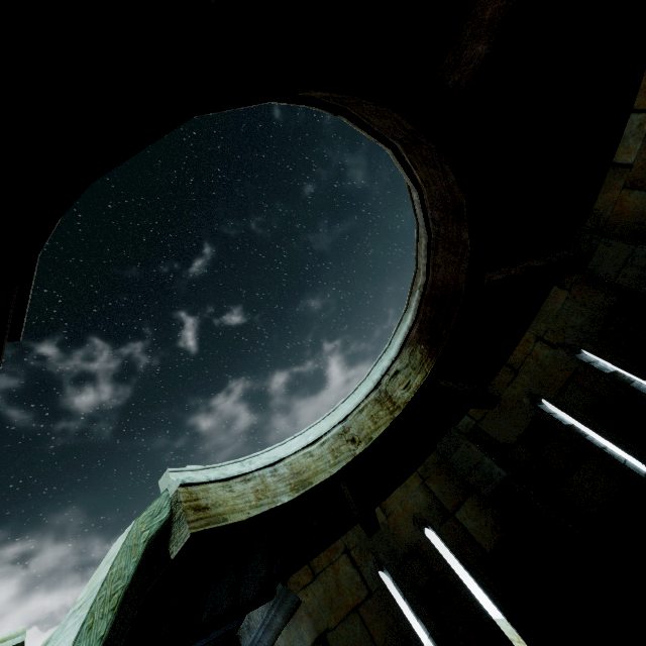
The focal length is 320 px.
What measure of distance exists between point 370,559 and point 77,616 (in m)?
4.26

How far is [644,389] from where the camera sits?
427 centimetres

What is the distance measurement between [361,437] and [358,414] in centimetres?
26

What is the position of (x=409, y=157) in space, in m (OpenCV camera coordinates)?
(0.60, -1.14, 2.23)

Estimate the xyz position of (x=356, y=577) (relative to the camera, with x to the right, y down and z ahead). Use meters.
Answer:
(0.50, 3.80, 4.81)

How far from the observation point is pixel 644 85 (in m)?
3.29

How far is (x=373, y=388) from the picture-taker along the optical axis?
12.0ft

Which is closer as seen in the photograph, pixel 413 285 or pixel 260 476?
pixel 260 476

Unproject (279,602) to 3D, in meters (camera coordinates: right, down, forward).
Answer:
(-0.65, 4.15, 4.81)

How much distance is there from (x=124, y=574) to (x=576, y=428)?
5.80 m

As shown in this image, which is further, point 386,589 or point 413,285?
point 386,589

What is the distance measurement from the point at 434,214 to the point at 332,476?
8.66ft

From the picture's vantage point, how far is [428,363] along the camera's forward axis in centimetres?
332

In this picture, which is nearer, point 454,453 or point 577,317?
point 577,317

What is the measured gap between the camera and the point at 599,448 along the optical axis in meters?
4.39

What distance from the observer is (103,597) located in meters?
1.87

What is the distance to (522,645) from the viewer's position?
92.6ft

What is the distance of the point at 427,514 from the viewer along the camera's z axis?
5.18m

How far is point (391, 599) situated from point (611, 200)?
19.8 ft

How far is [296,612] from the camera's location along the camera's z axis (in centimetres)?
470

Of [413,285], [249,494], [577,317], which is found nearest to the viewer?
[249,494]

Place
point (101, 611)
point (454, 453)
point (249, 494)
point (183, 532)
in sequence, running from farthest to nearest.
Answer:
point (454, 453) → point (249, 494) → point (183, 532) → point (101, 611)

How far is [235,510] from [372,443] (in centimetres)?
145
